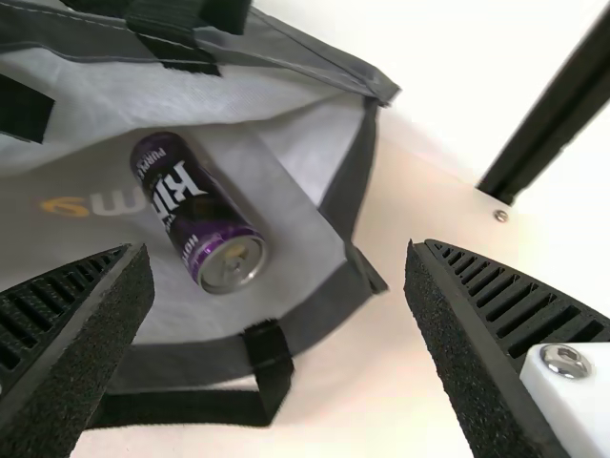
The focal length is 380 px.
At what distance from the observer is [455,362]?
8.0cm

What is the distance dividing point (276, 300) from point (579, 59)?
0.919 feet

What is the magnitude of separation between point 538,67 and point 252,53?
0.810ft

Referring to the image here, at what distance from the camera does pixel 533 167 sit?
35.0cm

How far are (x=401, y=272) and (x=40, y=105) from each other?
0.296 metres

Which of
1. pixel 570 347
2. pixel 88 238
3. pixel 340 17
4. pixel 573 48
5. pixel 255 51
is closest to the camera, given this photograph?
pixel 570 347

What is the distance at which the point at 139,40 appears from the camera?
16.0cm

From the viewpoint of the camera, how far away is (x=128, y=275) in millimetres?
100

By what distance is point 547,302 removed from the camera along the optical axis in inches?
3.16

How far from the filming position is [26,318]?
78 millimetres

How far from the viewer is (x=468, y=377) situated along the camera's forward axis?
0.074m

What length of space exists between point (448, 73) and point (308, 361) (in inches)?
11.07

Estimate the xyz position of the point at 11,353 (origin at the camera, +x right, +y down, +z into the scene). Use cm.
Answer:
(-5.4, 2.3, 6.8)

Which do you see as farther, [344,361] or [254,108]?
[344,361]

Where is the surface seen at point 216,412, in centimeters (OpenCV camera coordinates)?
(-6.8, 14.1, 28.4)

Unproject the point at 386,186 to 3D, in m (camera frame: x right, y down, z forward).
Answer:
(0.086, -0.045, 0.401)

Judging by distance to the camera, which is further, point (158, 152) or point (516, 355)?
point (158, 152)

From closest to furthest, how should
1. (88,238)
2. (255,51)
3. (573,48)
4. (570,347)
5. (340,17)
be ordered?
(570,347) < (255,51) < (573,48) < (88,238) < (340,17)

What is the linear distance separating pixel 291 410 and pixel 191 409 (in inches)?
3.01

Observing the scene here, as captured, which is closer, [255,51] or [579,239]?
[255,51]

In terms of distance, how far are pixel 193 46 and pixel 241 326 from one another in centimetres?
18.8

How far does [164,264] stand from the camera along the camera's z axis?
294 millimetres

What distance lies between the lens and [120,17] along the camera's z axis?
152mm
